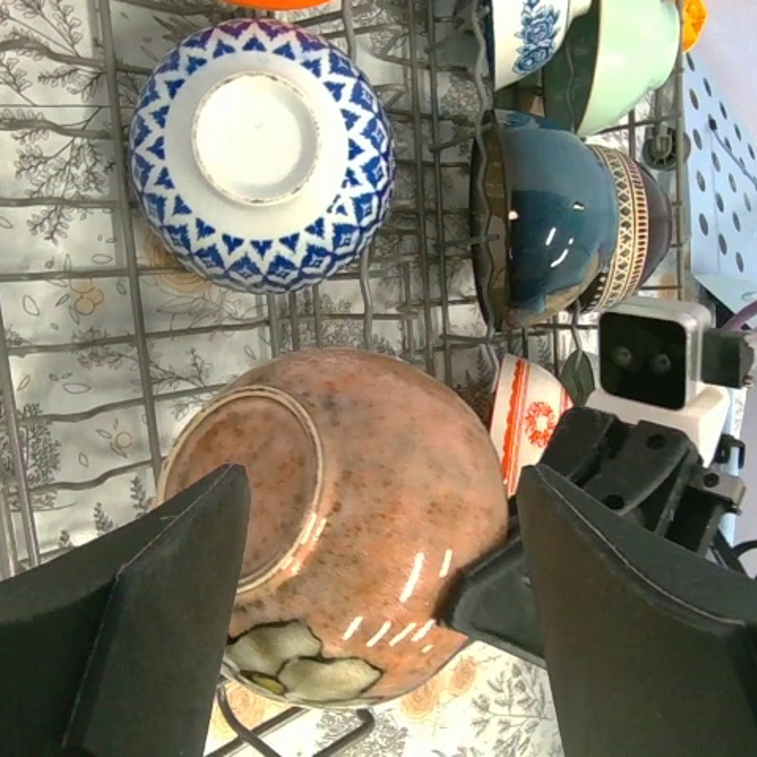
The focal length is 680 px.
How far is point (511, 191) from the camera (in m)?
0.33
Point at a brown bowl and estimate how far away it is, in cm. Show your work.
Location: (361, 448)
Endpoints: (284, 356), (408, 691)
Size in the image = √((408 − 284)² + (691 − 356)²) = 357 px
Actual size ≈ 11.4 cm
Distance = focal length × actual size ÷ size in the image = 680 × 11.4 ÷ 357 = 21.7 cm
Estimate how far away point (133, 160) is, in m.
0.27
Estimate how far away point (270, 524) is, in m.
0.20
